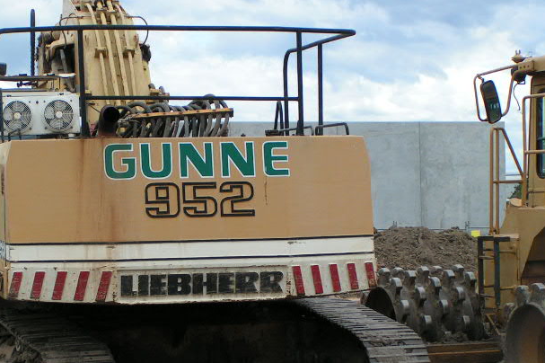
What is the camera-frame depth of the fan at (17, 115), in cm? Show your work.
Edge pixels: (17, 100), (17, 134)
Physical span across the line of sight ≈ 31.4 cm
Span in the image = 134 - 100 = 34 px
Focal length ≈ 1970 px
Distance from the camera = focal length · physical span / span in the image = 1970 · 31.4 / 34 = 1819.4 cm
